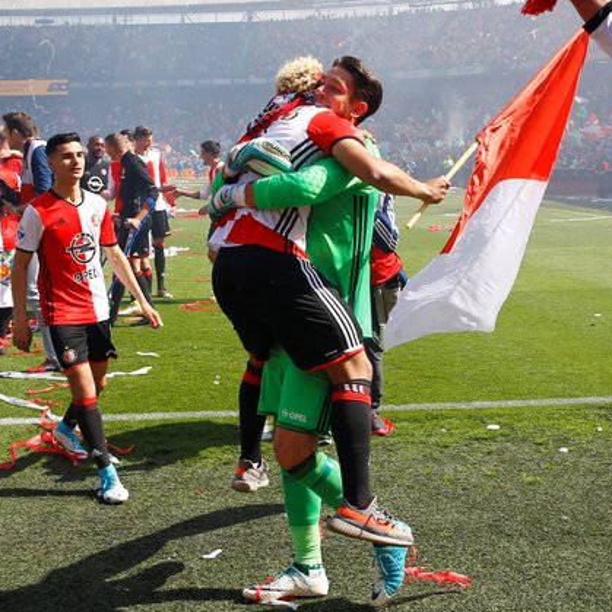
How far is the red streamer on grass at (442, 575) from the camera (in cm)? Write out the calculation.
Opposite edges: (407, 557), (470, 588)
Real size ≈ 29.9 cm
Size in pixels = sqrt((470 - 407)^2 + (588 - 557)^2) = 70 px
Focal length ≈ 950 px
Depth = focal length * real size / size in pixels = 950 * 29.9 / 70 = 405.8 cm
